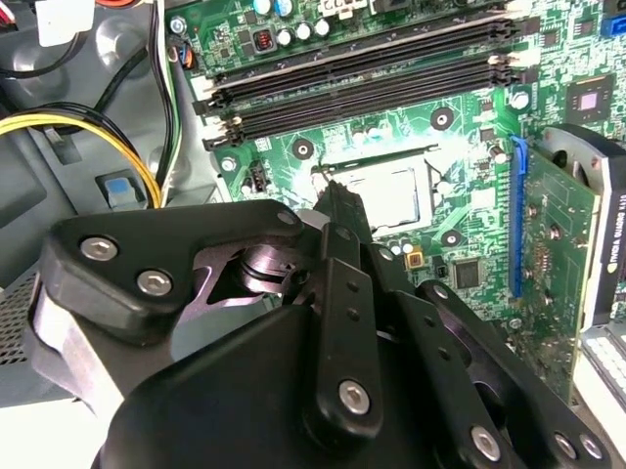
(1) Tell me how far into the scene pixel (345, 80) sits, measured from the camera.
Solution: about 0.195 m
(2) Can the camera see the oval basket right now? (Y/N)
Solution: N
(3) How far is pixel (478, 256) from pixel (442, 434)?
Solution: about 0.197 m
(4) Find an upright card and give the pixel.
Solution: (558, 245)
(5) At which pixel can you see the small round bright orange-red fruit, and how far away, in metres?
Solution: no small round bright orange-red fruit in view
